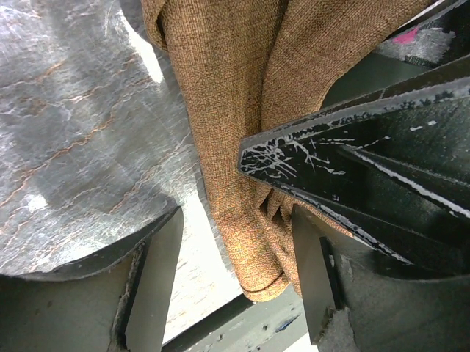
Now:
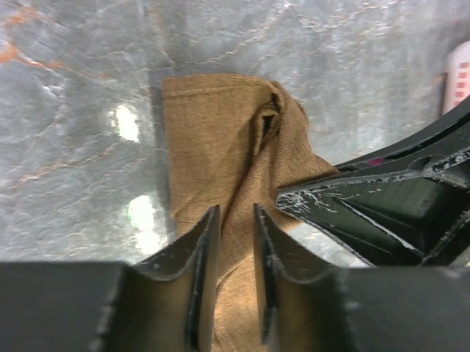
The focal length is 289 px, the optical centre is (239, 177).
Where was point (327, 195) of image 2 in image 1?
moved
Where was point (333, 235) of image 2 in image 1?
moved
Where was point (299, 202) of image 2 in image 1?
moved
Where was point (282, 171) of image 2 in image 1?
moved
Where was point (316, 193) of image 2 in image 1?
moved
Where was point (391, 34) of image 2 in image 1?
out of view
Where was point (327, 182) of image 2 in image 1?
moved
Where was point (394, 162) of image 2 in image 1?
moved
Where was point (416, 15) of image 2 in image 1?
out of view
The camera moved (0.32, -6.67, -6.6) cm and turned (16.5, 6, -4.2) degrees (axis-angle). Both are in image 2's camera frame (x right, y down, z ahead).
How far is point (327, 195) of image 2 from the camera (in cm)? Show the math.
In image 1: it moved, so can't triangulate
Depth by eye ≈ 15.5 cm
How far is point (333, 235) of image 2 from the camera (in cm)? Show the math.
In image 1: it moved, so can't triangulate
Depth by eye ≈ 16.2 cm
